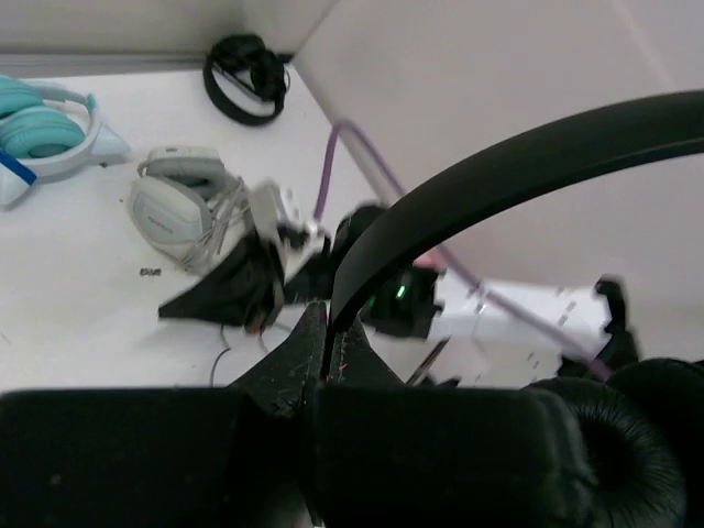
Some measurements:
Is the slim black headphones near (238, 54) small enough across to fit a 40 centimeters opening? Yes
